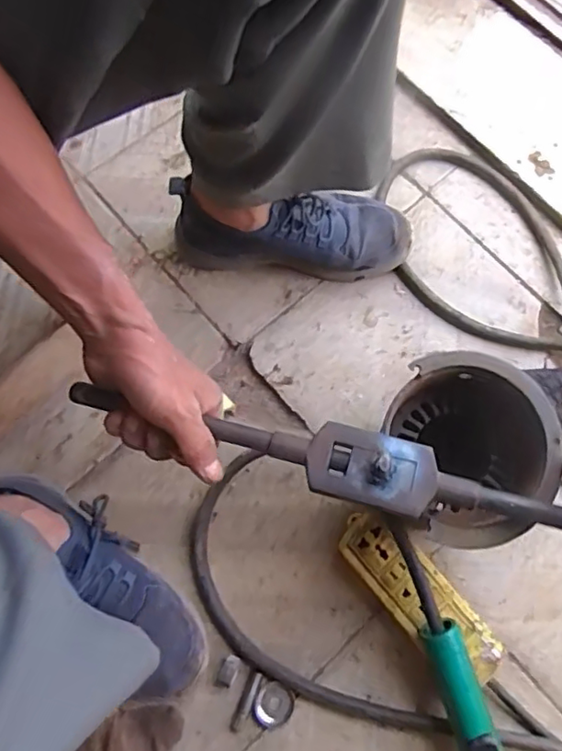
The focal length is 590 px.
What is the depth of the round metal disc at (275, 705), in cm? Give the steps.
Opposite edges: (282, 686), (260, 727)
Actual size ≈ 4.2 cm
Apparent size = √((282 - 260)² + (727 - 686)²) = 47 px
Distance = focal length × actual size / apparent size = 590 × 4.2 / 47 = 52.7 cm
